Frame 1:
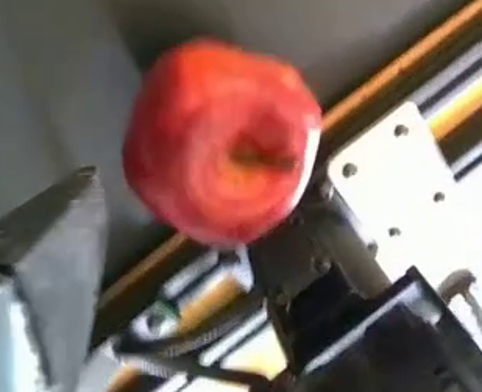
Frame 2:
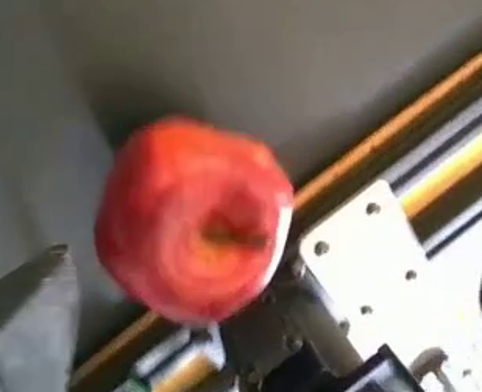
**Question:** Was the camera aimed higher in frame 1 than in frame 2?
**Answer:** No.

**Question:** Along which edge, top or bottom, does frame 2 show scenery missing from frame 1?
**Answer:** Top.

